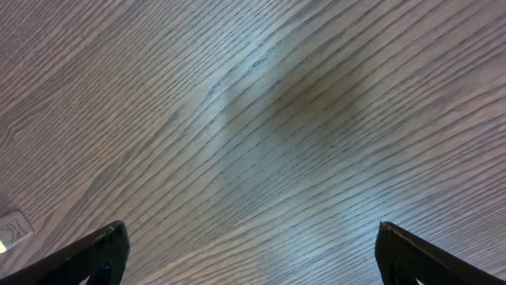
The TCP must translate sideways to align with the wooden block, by 25.0 cm left.
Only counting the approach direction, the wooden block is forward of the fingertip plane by 13.4 cm.
